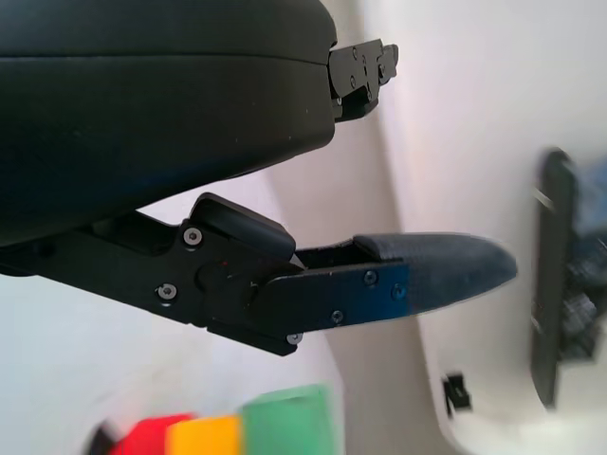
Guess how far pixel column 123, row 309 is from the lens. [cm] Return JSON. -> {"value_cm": 26.6}
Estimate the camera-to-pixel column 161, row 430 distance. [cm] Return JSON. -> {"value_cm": 24.6}
